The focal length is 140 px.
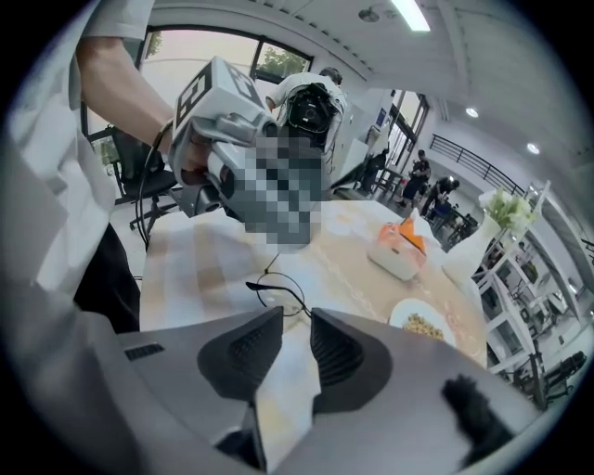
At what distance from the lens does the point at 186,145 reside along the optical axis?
9.7cm

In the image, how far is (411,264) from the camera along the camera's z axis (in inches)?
7.99

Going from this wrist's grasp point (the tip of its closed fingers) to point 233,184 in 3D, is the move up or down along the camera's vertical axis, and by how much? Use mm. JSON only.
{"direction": "up", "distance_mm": 99}

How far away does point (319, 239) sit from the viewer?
0.851 ft

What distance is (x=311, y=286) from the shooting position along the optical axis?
176 mm

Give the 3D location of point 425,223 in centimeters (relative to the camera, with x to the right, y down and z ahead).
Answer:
(25.0, -3.1, 22.1)

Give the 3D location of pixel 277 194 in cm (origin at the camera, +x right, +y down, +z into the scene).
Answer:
(-1.8, -3.7, 11.1)

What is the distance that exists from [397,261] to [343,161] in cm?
277.2

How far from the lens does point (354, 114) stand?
1.85m

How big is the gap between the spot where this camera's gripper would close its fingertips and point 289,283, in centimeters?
6.5

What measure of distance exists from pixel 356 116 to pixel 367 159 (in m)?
1.02

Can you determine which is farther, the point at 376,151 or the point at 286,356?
the point at 376,151

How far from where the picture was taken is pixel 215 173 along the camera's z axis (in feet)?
0.36

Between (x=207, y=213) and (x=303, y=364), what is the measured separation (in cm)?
27.4

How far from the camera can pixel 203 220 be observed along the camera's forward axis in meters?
0.22

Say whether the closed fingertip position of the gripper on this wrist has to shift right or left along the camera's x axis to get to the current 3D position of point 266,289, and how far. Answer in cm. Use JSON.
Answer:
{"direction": "left", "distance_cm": 3.2}

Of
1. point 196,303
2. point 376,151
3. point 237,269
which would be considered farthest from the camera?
point 376,151

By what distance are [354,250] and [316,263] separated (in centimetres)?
9.7

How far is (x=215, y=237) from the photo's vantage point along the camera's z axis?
19.5cm

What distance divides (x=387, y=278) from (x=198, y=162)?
0.32 metres

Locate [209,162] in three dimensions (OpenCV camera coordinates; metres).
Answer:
(-0.087, -0.073, 0.110)

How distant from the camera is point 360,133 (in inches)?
87.84

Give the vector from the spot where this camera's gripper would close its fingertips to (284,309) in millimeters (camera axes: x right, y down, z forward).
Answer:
(-10, 25, 36)

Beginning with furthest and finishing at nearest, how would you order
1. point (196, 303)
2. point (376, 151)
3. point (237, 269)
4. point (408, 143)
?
point (408, 143) → point (376, 151) → point (237, 269) → point (196, 303)

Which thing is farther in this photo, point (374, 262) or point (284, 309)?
point (374, 262)

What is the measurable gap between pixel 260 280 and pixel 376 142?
11.794 ft

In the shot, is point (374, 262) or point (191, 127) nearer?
point (191, 127)
